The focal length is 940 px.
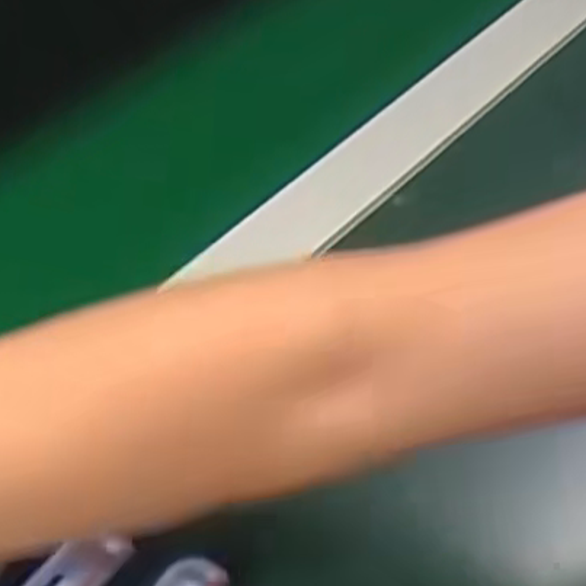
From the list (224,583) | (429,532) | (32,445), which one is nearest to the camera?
(32,445)

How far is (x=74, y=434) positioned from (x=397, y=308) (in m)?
0.090

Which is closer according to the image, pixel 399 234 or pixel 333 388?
pixel 333 388

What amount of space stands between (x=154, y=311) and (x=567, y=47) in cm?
38.0

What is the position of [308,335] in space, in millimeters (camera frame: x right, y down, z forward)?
(4, 11, 249)

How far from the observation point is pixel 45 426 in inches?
9.64

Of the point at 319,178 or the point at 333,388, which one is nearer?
the point at 333,388

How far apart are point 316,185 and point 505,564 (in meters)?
0.221

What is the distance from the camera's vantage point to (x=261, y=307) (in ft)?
0.837

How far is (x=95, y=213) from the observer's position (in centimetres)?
105.1

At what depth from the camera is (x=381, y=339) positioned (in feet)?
0.814

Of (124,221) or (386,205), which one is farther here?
(124,221)

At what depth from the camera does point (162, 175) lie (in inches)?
41.19

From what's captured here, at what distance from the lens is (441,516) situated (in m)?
0.376

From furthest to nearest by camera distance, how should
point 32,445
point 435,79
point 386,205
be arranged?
point 435,79 > point 386,205 > point 32,445

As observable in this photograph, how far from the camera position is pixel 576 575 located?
38.1cm

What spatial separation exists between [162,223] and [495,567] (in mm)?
786

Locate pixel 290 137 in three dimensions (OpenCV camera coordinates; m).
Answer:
(-0.003, -0.200, 1.220)

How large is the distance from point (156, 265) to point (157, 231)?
66 mm

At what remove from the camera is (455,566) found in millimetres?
380

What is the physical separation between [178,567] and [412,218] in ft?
0.757

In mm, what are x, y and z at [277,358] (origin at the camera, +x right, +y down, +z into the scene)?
(-4, 17, 248)

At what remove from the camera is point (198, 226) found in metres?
1.149
